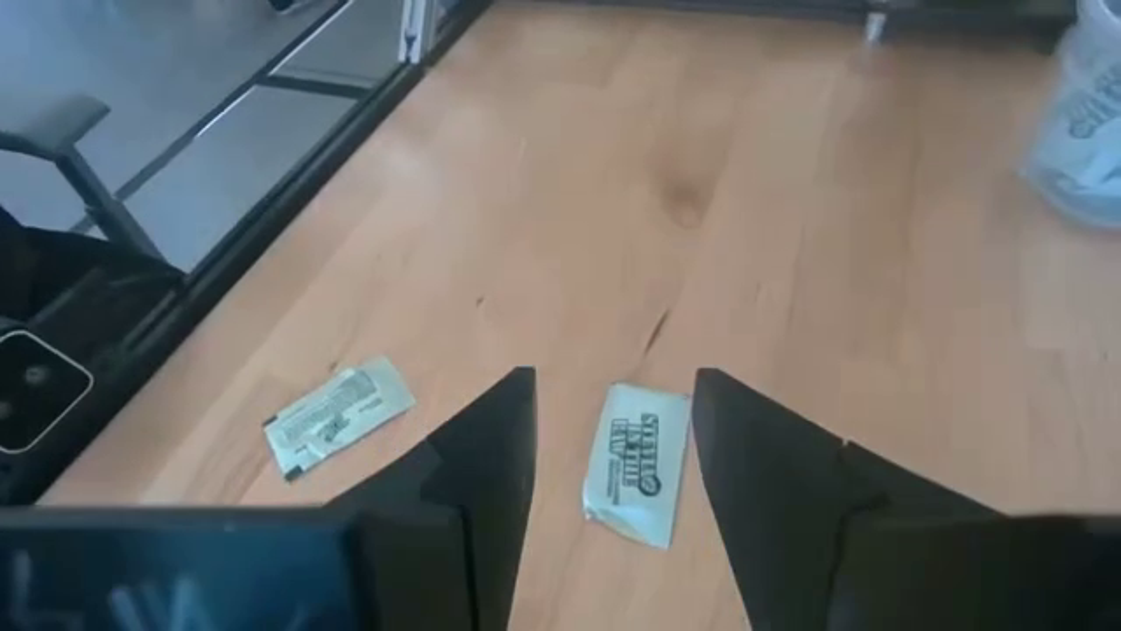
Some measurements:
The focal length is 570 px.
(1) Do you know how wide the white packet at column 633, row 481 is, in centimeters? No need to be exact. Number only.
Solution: 3
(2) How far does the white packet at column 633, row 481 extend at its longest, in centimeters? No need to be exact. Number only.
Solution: 6
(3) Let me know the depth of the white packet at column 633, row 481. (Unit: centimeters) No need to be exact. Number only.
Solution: 21
